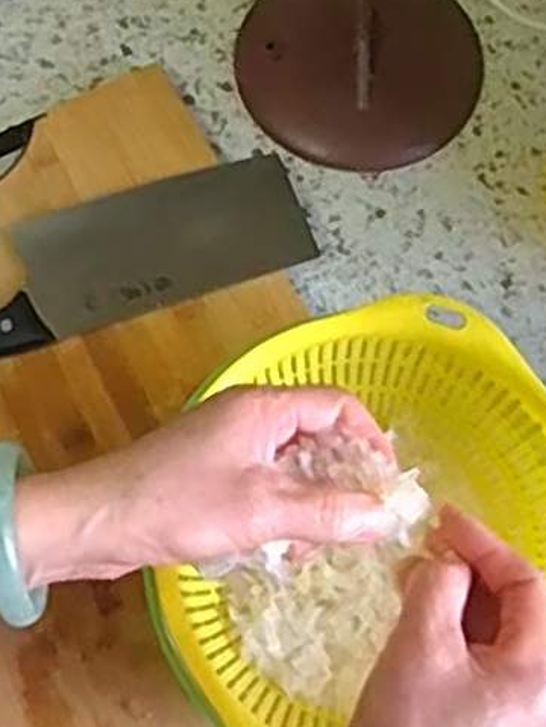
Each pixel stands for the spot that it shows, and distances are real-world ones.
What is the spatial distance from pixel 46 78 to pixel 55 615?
35.9cm

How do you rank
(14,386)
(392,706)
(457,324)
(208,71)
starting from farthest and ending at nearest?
(208,71) > (14,386) > (457,324) > (392,706)

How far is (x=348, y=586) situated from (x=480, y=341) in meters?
0.14

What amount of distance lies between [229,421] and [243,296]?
0.23 m

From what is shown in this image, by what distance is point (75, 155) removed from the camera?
618 millimetres

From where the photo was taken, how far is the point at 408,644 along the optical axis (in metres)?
0.37

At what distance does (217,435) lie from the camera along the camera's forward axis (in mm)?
375

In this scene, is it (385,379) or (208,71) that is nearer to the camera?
(385,379)

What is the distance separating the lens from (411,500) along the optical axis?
1.310 ft

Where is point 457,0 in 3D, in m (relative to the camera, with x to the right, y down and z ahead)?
(0.134, -0.263, 0.688)

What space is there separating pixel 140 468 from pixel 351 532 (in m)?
0.09

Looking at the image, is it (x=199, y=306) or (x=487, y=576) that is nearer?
(x=487, y=576)

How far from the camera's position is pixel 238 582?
1.704 feet

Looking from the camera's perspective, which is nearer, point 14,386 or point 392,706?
point 392,706

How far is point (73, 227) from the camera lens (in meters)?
0.61

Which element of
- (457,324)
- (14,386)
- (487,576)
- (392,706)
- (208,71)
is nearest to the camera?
(392,706)

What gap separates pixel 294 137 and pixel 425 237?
0.11m

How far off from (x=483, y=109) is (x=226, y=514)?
0.41 m

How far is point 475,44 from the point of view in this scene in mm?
677

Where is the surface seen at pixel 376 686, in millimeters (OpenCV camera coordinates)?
(37, 114, 365)

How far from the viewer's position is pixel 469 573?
405mm

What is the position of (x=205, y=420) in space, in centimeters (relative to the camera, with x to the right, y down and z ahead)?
(-2.6, 2.1, 38.1)

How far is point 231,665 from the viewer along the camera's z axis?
0.50 meters
